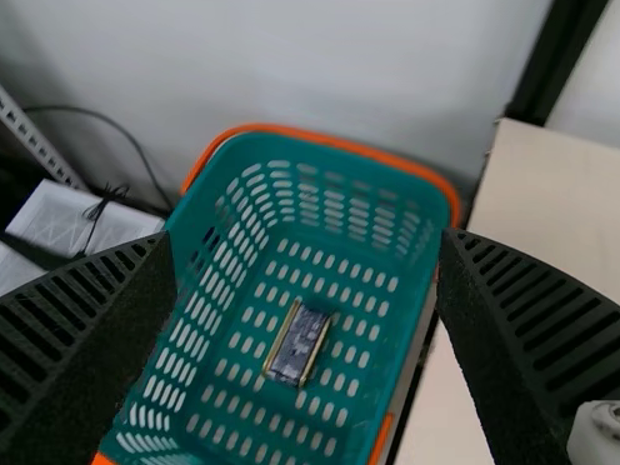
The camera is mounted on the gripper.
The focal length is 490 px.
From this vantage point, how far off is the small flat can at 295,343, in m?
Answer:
~0.584 metres
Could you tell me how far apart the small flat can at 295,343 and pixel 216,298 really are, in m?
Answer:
~0.116 metres
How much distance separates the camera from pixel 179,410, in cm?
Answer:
~59.1 centimetres
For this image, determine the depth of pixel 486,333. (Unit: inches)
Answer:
~3.9 inches
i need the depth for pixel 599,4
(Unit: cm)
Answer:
~37.3 centimetres
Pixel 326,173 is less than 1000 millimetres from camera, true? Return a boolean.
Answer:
true
